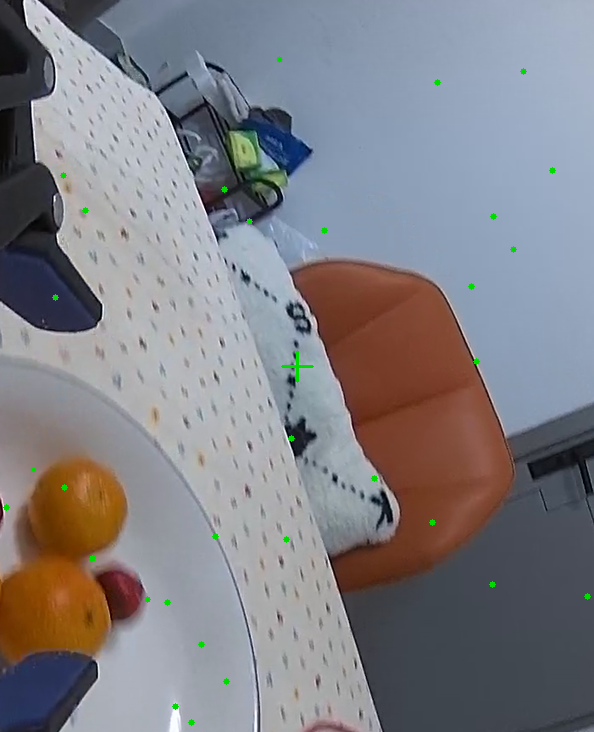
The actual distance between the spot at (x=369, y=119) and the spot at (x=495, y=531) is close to 1.44 m.
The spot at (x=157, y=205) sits 0.51 m from the camera.
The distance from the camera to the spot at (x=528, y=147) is 1.90 m.
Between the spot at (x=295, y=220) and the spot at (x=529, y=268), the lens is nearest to the spot at (x=529, y=268).
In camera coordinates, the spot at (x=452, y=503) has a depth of 0.88 m.
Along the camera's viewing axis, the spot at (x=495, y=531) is 1.73 m out.
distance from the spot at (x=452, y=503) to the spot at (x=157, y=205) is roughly 0.60 m
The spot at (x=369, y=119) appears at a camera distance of 2.13 m.
